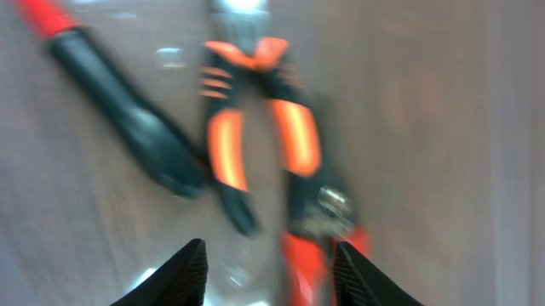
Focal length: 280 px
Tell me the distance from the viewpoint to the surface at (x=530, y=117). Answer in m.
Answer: 0.229 m or so.
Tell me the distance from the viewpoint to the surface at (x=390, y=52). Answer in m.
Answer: 0.166 m or so.
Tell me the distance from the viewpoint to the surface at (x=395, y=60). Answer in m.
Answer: 0.168 m or so.
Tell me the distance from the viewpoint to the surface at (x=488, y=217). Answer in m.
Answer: 0.229 m or so.
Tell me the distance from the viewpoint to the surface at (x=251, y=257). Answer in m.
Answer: 0.152 m or so.
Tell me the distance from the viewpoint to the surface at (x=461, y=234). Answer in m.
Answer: 0.219 m or so.
